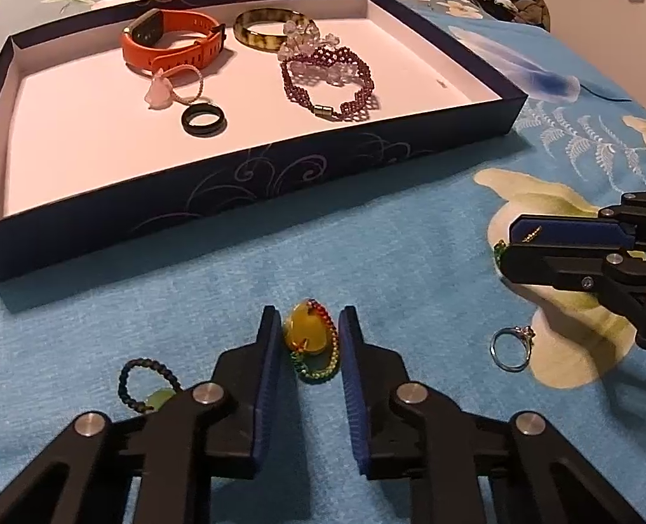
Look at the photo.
how far the dark blue tray located at <202, 184> from point <525, 376>
(a) 6 in
(b) 3 in
=> a
For the log: distance between point <482, 299> and point <174, 190>?
(a) 2 in
(b) 10 in
(c) 5 in
=> c
depth of the dark blue tray located at <202, 184>
(a) 5 in
(b) 3 in
=> a
what is distance between point <433, 76> and point <573, 229>
(a) 6 in
(b) 12 in
=> a
What's the distance from my viewpoint to point <482, 299>?
(a) 4 in
(b) 6 in
=> b
Point <153, 426> is how far from point <557, 203>?
(a) 9 in
(b) 14 in
=> a
